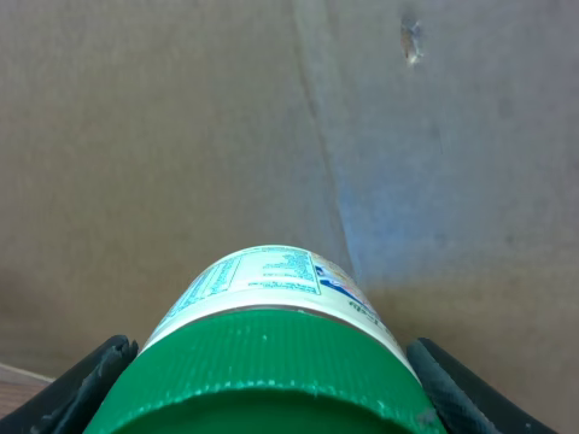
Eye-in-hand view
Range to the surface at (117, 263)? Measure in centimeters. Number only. 27.7
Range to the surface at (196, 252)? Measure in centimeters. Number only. 24.4
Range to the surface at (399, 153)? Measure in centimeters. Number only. 17.3
